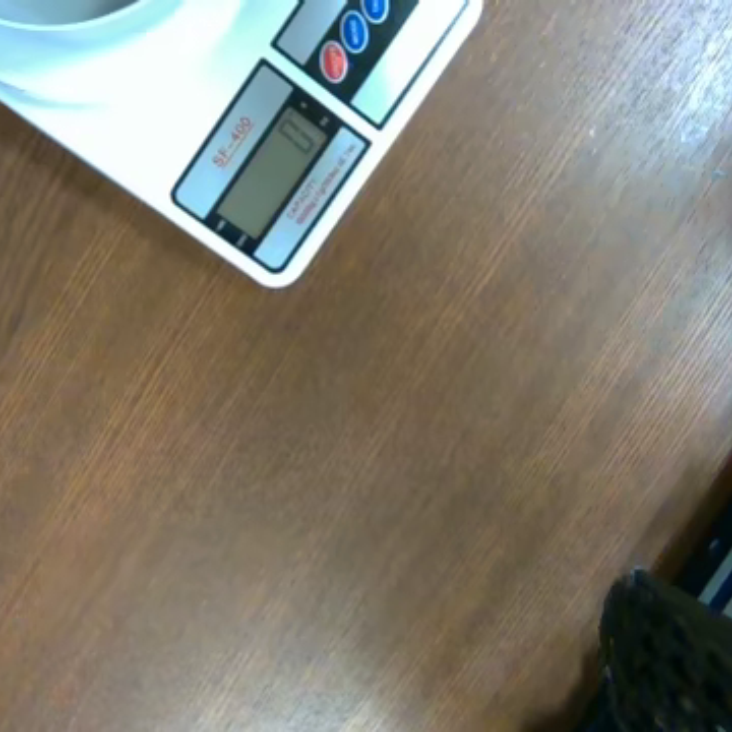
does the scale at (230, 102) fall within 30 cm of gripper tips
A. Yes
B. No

A

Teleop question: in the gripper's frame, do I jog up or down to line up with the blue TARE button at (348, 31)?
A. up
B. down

A

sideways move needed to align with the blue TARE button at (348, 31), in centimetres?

Right by 1.7 cm

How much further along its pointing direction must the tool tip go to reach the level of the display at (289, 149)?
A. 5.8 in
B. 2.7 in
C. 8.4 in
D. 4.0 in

C

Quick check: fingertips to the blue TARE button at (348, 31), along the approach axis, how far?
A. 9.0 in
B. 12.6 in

A

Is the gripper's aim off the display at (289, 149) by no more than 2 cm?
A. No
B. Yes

A

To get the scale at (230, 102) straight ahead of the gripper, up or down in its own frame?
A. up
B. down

A

